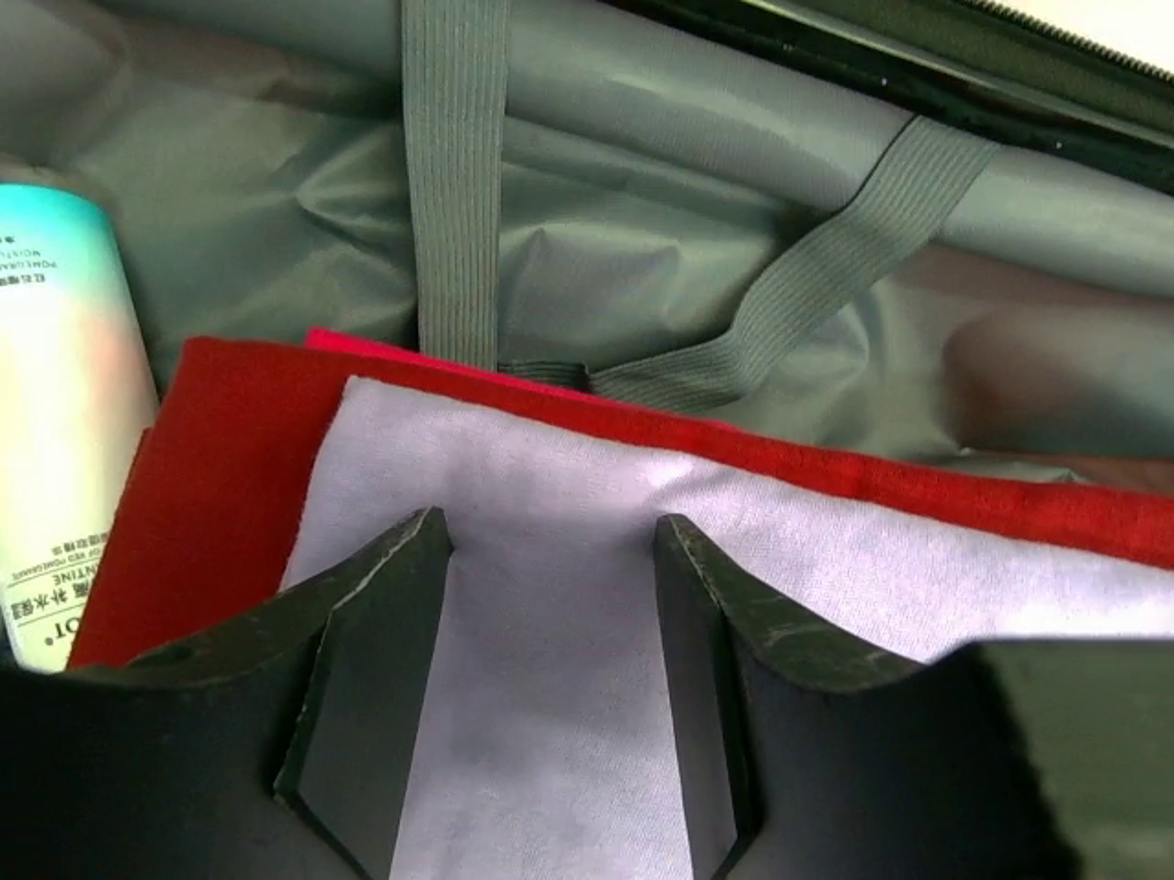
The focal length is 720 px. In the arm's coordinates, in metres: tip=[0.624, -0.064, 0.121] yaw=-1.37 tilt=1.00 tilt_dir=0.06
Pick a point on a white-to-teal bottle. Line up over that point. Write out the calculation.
White-to-teal bottle: pixel (55, 384)
Where the gripper would land: (547, 527)
Error right in the picture ≈ -0.114 m
Error up in the picture ≈ 0.033 m
Picture right, in the arm's axes = (cos(yaw), sin(yaw)) = (cos(-1.37), sin(-1.37)) = (0.199, -0.980)
Picture up, in the arm's axes = (-sin(yaw), cos(yaw)) = (0.980, 0.199)
Move = error right * picture right + error up * picture up = -0.114 * (0.199, -0.980) + 0.033 * (0.980, 0.199) = (0.010, 0.118) m
Target = tip + move = (0.624, -0.064) + (0.010, 0.118) = (0.634, 0.054) m
Length of the move = sqrt(0.010^2 + 0.118^2) = 0.118 m
Already lined up (within 0.02 m)? 0.118 >= 0.02, so no
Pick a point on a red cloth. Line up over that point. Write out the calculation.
Red cloth: pixel (202, 459)
Where the gripper would land: (547, 527)
Error right in the picture ≈ -0.072 m
Error up in the picture ≈ 0.015 m
Picture right, in the arm's axes = (cos(yaw), sin(yaw)) = (cos(-1.37), sin(-1.37)) = (0.199, -0.980)
Picture up, in the arm's axes = (-sin(yaw), cos(yaw)) = (0.980, 0.199)
Move = error right * picture right + error up * picture up = -0.072 * (0.199, -0.980) + 0.015 * (0.980, 0.199) = (0.000, 0.074) m
Target = tip + move = (0.624, -0.064) + (0.000, 0.074) = (0.624, 0.010) m
Length of the move = sqrt(0.000^2 + 0.074^2) = 0.074 m
Already lined up (within 0.02 m)? 0.074 >= 0.02, so no
